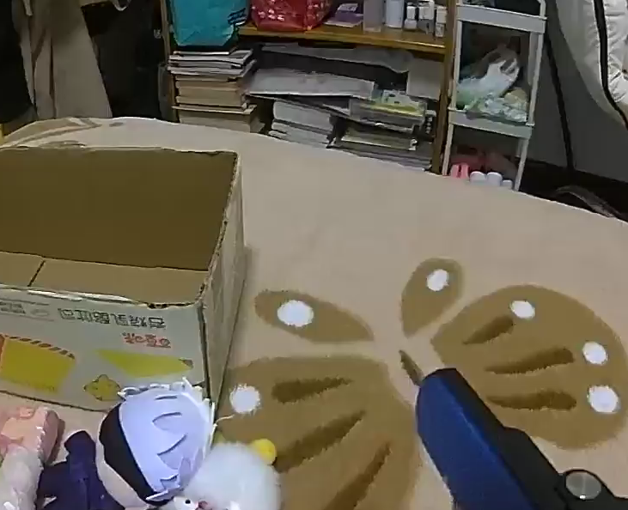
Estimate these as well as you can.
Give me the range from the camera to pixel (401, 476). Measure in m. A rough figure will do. 0.29
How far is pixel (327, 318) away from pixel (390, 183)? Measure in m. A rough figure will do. 0.23
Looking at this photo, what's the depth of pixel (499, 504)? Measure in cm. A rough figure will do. 8
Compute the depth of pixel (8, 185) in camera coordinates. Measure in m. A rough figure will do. 0.36
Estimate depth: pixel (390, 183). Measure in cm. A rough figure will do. 57
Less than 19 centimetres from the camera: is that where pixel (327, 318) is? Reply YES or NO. NO
